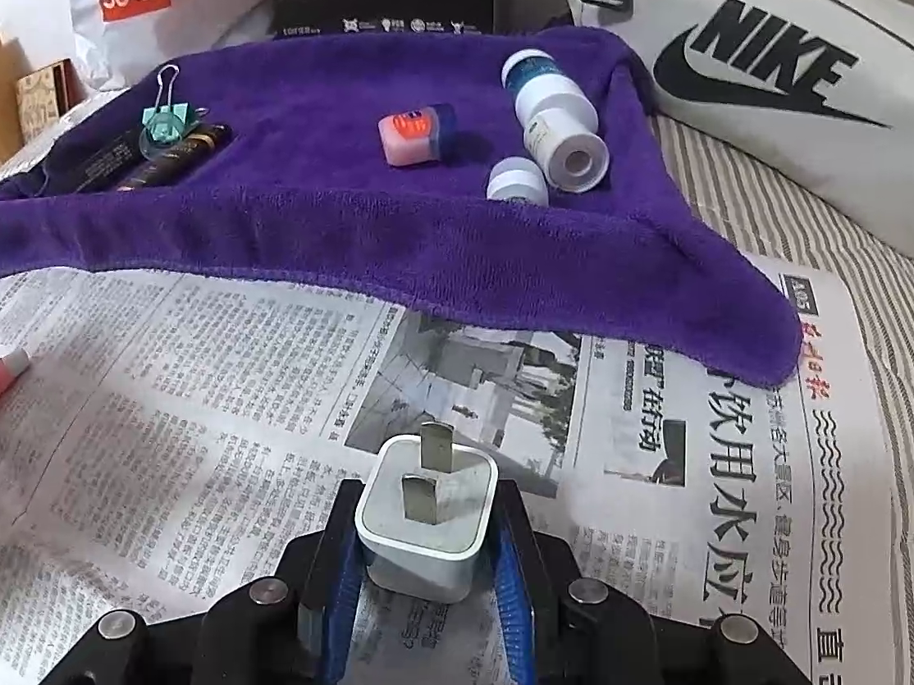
**To slide the Nike bag at (794, 25) toward the centre of the photo, which side of it should I push, left or right?**
right

**Which half of the frame is the better place to drop a tool that must not touch the part of the Nike bag at (794, 25), right or left?**
left

